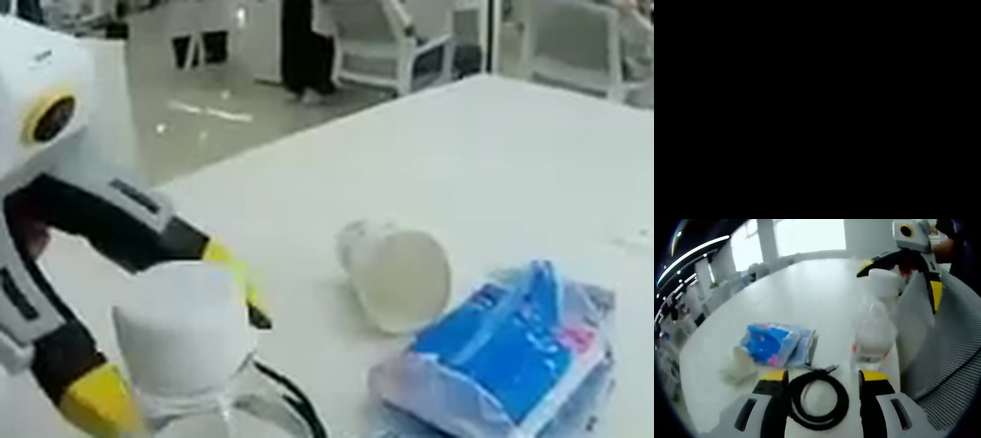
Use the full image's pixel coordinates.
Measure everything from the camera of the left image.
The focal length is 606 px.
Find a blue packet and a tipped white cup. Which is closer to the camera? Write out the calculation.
Blue packet: at (510, 359), depth: about 32.2 cm
Tipped white cup: at (392, 273), depth: about 39.7 cm
Comparison: 32.2 < 39.7
Answer: blue packet
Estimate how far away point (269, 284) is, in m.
0.484
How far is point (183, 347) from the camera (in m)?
0.136
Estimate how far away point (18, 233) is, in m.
0.234
